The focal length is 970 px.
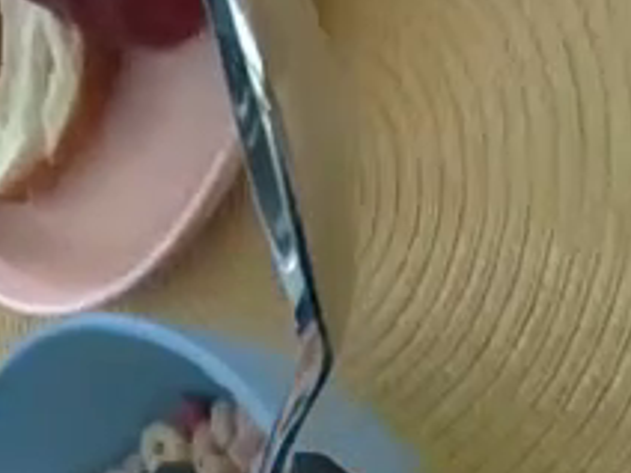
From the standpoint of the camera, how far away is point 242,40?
77 mm

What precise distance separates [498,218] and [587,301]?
0.089ft

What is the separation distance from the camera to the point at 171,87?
0.919ft

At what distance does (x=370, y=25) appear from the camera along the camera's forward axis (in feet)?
0.809

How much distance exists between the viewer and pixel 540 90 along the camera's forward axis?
0.219 metres

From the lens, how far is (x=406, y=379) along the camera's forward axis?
0.239m

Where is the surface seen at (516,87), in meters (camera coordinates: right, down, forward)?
(0.042, -0.031, 0.223)

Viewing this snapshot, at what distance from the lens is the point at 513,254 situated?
222 mm

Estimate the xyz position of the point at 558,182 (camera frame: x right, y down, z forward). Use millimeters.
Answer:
(50, -10, 217)

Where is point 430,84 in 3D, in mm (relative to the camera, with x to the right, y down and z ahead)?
(25, -35, 237)

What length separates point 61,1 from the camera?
23.8cm

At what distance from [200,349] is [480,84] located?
0.304ft

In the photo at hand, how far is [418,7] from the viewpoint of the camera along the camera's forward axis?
23.9 cm

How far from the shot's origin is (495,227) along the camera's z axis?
0.225m

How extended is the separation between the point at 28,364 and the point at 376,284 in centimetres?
8.8
